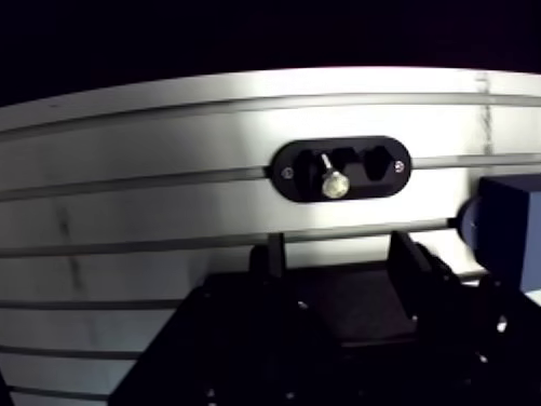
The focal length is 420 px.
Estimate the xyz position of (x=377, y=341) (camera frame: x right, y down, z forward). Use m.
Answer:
(0.090, 0.117, 0.328)

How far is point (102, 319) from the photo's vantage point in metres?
0.32

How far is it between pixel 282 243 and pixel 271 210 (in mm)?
140

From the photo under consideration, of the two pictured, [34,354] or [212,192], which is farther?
[34,354]

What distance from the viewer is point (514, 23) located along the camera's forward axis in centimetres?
28.2

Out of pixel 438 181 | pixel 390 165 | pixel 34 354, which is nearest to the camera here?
pixel 390 165

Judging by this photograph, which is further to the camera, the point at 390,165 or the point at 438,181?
the point at 438,181

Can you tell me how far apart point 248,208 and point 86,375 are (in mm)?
220

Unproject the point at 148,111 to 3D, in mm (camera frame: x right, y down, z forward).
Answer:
(-90, -67, 292)

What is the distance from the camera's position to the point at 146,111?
292 mm

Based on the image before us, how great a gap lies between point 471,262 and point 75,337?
0.35 meters

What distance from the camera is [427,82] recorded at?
0.29 metres

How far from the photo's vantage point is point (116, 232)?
30.5 centimetres

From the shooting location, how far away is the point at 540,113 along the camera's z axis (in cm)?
29.7

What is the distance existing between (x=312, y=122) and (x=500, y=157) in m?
0.17

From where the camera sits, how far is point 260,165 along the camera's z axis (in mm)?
299

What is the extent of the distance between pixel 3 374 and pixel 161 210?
0.26 m

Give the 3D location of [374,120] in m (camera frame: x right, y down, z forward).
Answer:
(0.076, -0.061, 0.295)

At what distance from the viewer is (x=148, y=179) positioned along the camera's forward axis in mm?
303

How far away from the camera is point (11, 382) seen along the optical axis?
33.4 cm

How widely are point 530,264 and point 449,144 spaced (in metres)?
0.11

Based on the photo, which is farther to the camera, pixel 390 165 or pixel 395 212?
pixel 395 212

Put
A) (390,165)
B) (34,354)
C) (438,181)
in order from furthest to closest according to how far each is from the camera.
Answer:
1. (34,354)
2. (438,181)
3. (390,165)
